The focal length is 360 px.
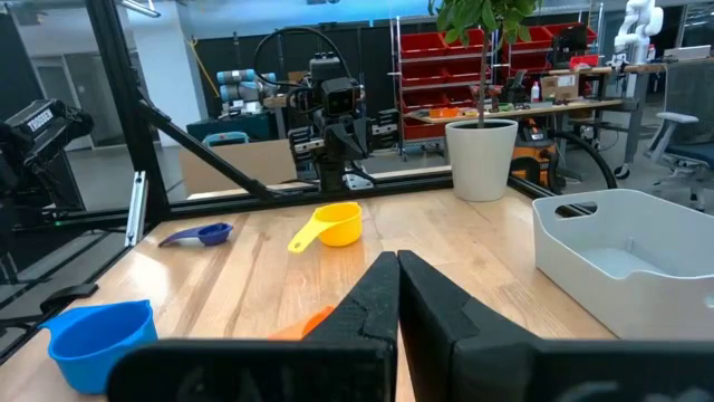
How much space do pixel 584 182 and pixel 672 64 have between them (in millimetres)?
1083

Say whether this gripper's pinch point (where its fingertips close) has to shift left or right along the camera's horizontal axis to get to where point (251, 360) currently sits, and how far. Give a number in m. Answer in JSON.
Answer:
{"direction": "left", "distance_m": 0.021}

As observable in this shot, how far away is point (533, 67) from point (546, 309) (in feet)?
13.767

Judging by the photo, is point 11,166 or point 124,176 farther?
point 124,176

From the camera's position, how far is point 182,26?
13.802ft

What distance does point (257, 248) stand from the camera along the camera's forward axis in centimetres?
57.1

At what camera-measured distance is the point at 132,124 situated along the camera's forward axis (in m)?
0.647

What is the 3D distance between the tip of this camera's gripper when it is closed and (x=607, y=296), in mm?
309

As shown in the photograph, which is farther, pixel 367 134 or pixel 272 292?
pixel 367 134

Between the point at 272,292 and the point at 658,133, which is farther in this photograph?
the point at 658,133

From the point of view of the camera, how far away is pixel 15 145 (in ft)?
2.051

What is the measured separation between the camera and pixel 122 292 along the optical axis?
47.8 cm

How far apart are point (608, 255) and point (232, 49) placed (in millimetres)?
4348

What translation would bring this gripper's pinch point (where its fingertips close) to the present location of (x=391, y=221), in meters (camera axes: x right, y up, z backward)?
(0.044, -0.010, -0.522)

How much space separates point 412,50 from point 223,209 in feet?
12.671

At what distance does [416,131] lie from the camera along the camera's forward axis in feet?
11.806

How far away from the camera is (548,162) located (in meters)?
2.989

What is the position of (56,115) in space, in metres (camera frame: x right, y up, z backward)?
(-0.626, 0.185, -0.740)

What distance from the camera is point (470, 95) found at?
3721 millimetres

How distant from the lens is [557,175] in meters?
3.259

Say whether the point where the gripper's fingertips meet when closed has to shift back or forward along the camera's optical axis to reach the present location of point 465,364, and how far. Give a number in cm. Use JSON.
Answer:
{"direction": "back", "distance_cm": 5.5}

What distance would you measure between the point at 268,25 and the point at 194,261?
439.9 cm

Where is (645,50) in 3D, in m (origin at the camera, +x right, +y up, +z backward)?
(2.247, 1.213, -2.822)

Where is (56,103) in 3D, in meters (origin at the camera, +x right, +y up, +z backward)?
(-0.636, 0.214, -0.753)

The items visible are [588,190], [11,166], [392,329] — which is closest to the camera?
[392,329]

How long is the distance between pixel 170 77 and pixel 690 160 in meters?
5.078

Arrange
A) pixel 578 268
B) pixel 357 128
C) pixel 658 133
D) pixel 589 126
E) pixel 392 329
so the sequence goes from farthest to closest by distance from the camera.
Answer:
pixel 589 126, pixel 658 133, pixel 357 128, pixel 578 268, pixel 392 329
